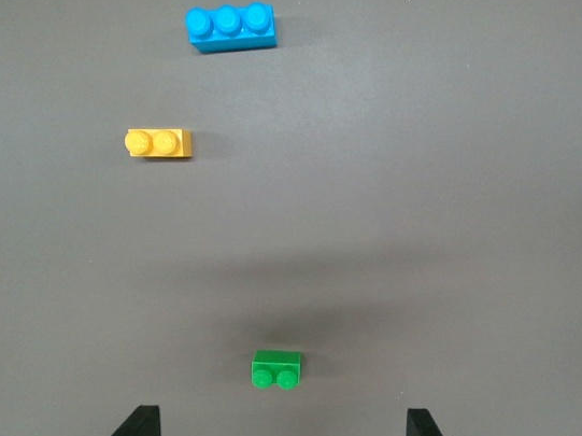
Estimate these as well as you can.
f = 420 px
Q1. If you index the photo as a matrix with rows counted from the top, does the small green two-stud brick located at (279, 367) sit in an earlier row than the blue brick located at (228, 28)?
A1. no

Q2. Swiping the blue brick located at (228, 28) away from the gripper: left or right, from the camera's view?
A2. left

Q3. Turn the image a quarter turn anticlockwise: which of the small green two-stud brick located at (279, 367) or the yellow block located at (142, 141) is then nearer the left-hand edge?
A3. the yellow block

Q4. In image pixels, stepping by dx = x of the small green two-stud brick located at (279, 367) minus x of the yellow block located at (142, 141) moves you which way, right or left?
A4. right

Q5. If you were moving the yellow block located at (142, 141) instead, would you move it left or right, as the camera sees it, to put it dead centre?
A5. right

